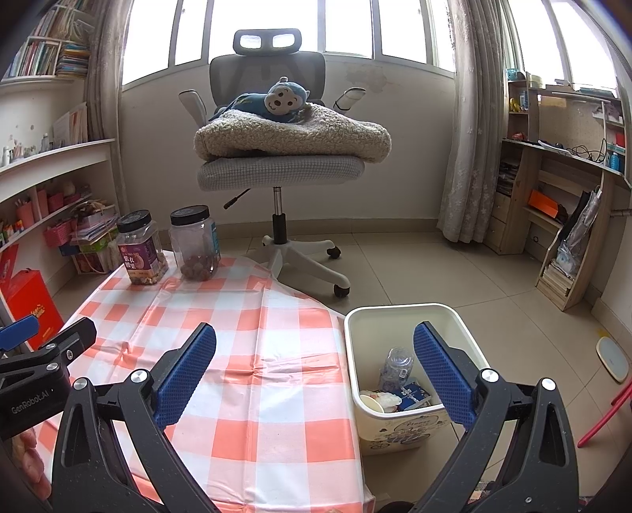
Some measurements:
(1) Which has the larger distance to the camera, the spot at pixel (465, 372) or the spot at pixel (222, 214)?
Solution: the spot at pixel (222, 214)
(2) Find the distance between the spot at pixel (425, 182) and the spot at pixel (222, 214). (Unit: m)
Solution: 1.25m
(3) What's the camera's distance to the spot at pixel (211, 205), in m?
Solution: 1.30m
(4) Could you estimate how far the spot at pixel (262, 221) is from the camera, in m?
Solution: 1.39m
